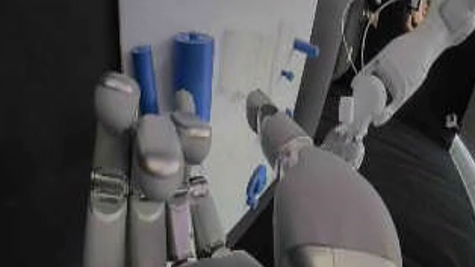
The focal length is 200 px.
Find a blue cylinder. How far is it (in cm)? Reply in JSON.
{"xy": [191, 52], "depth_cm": 14.3}
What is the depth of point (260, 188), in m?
0.41
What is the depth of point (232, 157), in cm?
30.1
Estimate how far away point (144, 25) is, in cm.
13.0
